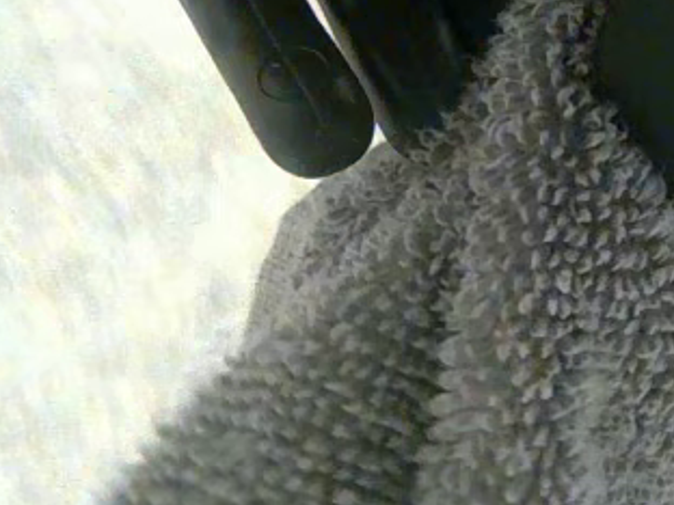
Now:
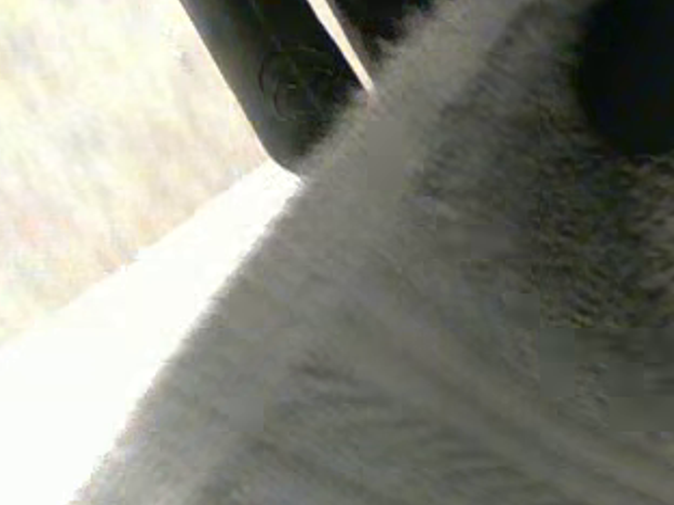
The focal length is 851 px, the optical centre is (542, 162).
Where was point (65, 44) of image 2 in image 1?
[110, 273]
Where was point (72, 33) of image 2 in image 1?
[118, 264]
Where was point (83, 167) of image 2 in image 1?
[102, 386]
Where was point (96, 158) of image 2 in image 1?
[115, 379]
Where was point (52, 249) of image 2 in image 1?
[57, 462]
